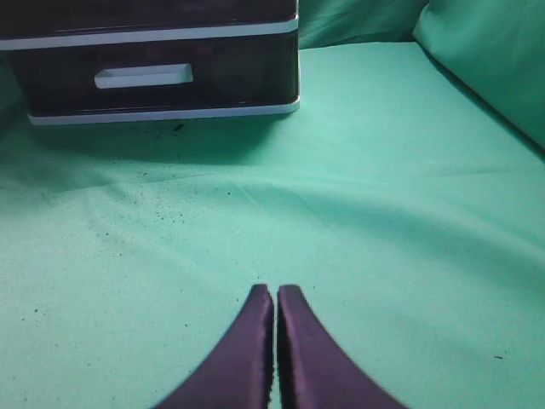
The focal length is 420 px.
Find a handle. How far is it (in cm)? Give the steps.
Position in the image: (131, 77)
Edges: (94, 79), (191, 73)
Size in the image = √((191 − 94)² + (79 − 73)²) = 97 px
Physical size ≈ 10.2 cm
Depth = focal length × physical size / size in the image = 420 × 10.2 / 97 = 44.2 cm
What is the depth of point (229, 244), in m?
0.303
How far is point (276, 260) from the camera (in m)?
0.288
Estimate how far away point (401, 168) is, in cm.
36.9
